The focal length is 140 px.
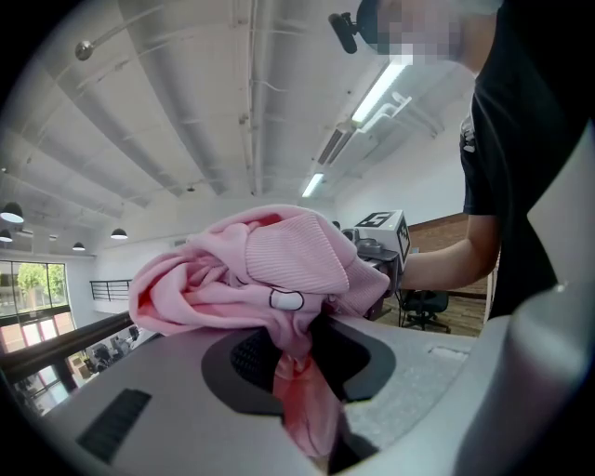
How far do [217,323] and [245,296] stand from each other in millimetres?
25

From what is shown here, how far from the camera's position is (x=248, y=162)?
116.31 inches

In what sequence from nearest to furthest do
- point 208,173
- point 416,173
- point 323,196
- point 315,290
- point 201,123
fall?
point 315,290, point 201,123, point 416,173, point 208,173, point 323,196

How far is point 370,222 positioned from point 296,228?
152mm

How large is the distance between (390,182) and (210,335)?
3.86 m

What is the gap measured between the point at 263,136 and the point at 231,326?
3094mm

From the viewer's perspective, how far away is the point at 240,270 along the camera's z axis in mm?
86

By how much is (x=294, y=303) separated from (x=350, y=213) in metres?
4.76

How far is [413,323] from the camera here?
1.37 metres

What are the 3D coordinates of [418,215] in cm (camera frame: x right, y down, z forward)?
(248.9, -49.7, 236.1)

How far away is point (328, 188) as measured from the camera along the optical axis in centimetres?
447.7

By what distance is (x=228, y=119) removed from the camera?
1.87 m

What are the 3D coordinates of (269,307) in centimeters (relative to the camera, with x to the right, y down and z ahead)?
(-1.8, 4.2, 8.2)

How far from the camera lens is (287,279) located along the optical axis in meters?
0.08

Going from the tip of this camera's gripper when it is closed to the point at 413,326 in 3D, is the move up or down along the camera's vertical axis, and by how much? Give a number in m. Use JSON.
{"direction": "down", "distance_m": 1.099}

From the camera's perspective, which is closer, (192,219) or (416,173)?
(416,173)

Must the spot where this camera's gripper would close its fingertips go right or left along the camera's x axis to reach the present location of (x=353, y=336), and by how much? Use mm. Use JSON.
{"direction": "right", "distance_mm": 22}

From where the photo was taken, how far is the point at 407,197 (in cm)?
253.6

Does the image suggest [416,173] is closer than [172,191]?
Yes

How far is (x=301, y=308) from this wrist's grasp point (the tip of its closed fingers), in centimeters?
3.0

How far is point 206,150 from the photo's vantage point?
2.47 metres

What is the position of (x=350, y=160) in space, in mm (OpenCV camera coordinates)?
(1079, -1644, 2606)

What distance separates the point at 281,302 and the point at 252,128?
282.0cm

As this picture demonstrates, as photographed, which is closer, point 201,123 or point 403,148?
point 201,123

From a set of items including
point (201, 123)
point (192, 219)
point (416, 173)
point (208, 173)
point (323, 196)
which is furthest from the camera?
point (323, 196)

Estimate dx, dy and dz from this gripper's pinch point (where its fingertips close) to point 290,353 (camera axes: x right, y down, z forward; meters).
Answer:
(-0.013, 0.029, -0.025)

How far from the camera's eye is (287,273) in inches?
3.35
